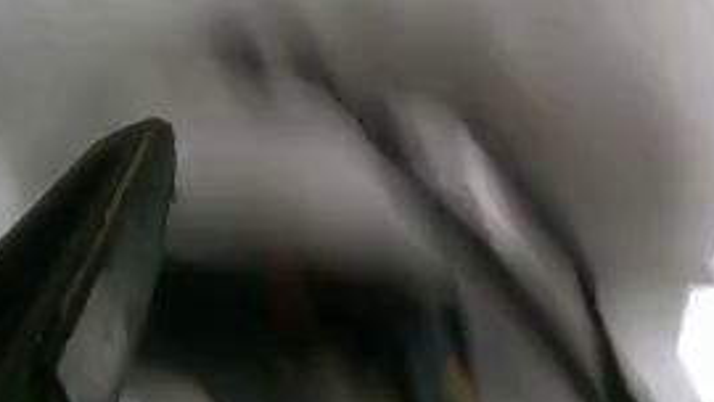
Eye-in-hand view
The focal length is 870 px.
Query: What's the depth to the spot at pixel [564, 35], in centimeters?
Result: Somewhere near 79.8 cm.
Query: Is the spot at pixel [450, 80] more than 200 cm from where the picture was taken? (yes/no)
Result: no
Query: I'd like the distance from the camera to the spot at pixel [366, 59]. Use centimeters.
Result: It's about 85.5 cm away.
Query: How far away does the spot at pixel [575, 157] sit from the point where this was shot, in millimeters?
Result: 802 mm or so.
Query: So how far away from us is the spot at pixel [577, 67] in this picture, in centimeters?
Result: It's about 79.8 cm away.
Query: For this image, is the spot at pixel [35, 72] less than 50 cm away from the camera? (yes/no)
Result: no
